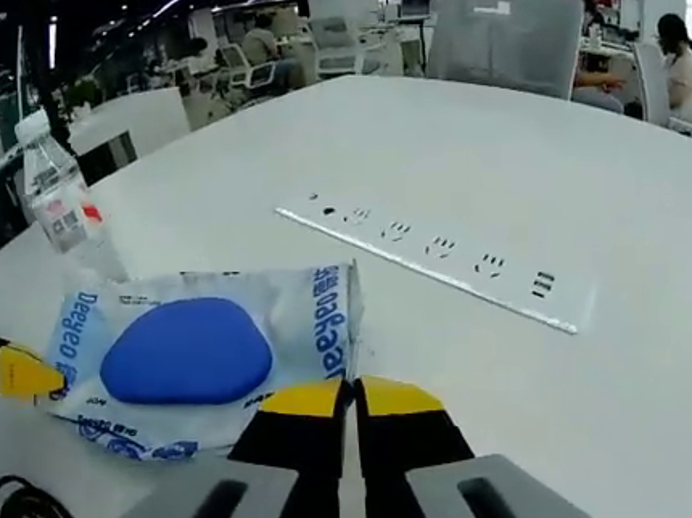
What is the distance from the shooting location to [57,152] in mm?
192

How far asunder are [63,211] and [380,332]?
260 mm

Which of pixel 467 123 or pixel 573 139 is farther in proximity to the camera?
pixel 467 123

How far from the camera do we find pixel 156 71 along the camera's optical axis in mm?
4079

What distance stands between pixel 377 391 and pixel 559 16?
90.9cm

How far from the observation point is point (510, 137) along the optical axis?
1.434 ft

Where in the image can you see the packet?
(197, 348)

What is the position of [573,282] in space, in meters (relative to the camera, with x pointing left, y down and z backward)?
(-0.172, 0.022, -0.217)

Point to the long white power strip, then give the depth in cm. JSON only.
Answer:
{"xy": [443, 259], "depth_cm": 26.0}

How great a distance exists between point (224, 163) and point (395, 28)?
3.507 m

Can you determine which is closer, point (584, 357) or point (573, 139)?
point (584, 357)

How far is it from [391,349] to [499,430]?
83 millimetres

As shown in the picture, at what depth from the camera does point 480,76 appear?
2.501ft

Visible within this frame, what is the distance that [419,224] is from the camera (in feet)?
0.982

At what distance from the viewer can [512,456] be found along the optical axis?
138mm

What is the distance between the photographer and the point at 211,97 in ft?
12.274

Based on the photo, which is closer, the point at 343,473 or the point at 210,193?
the point at 343,473

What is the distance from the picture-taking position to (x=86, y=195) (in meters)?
0.221

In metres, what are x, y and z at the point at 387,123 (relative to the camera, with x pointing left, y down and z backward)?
(-0.069, -0.225, -0.532)
